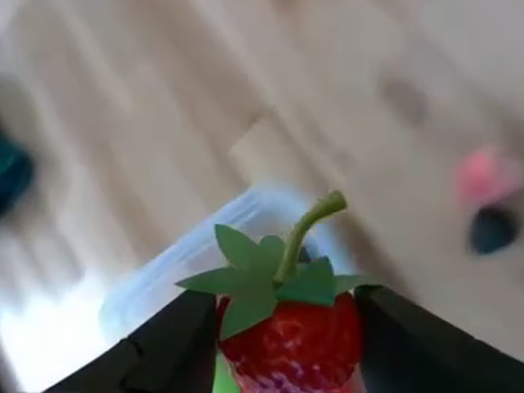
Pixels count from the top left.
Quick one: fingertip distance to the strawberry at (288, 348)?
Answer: About 20 millimeters
